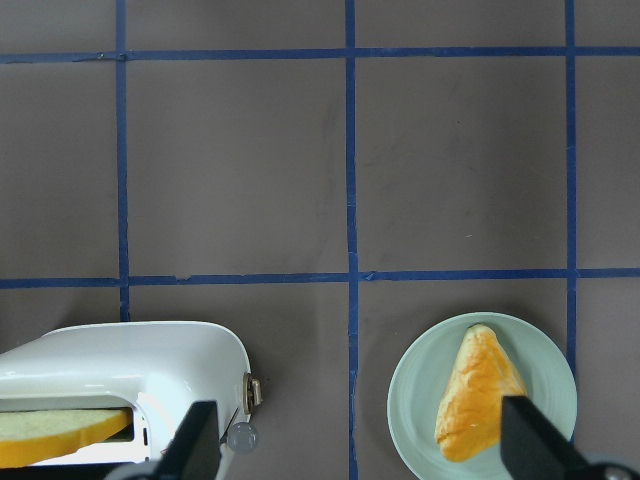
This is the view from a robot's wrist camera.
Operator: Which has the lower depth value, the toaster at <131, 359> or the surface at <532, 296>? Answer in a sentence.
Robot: Checking the toaster at <131, 359> against the surface at <532, 296>, the one with less depth is the toaster at <131, 359>.
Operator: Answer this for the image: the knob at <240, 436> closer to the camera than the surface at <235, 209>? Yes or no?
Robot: Yes
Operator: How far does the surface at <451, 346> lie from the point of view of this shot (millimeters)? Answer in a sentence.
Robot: From the lens, the surface at <451, 346> is about 495 millimeters away.
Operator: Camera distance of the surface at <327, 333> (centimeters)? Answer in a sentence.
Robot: The surface at <327, 333> is at a depth of 49.9 centimeters.
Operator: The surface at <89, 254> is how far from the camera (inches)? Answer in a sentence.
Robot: From the viewpoint of this photo, the surface at <89, 254> is 19.4 inches away.
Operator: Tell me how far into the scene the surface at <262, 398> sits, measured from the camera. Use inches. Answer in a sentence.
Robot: The distance between the lens and the surface at <262, 398> is 19.7 inches.
